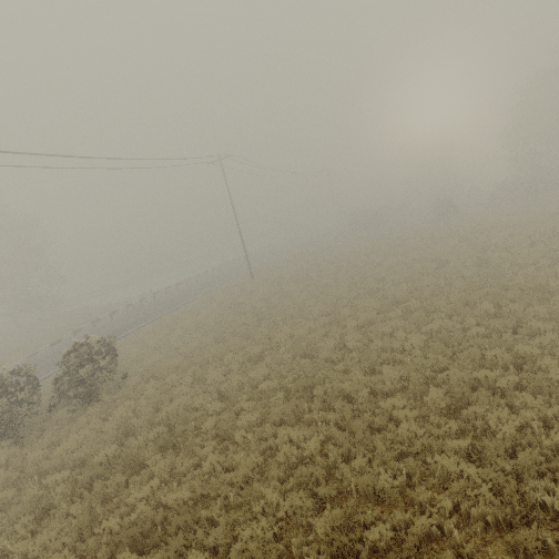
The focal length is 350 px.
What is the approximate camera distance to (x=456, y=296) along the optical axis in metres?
14.5

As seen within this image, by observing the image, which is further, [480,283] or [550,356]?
[480,283]

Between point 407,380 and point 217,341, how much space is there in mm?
10879

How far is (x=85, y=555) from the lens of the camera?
7.29m

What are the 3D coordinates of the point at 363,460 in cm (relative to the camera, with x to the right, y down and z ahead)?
(178, 382, 728)

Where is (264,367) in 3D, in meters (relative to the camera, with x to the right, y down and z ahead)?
(-0.50, 3.22, 12.90)

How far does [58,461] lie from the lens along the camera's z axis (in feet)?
35.0

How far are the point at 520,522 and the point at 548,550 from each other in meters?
0.58

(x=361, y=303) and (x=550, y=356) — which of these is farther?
(x=361, y=303)

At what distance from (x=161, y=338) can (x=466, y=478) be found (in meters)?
19.2

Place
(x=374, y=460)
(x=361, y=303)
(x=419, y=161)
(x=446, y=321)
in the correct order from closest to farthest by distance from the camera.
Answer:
(x=374, y=460) → (x=446, y=321) → (x=361, y=303) → (x=419, y=161)

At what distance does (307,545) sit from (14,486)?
9.52 meters

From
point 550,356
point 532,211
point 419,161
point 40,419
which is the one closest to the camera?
point 550,356

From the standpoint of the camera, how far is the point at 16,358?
29.2 m

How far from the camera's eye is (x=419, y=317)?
1349 cm

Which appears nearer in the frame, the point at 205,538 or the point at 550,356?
the point at 205,538

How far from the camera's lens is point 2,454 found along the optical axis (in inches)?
486

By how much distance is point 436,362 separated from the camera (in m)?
10.6

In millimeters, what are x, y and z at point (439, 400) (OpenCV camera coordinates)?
(4098, 3106, 8726)

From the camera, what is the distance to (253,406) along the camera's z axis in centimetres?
1099
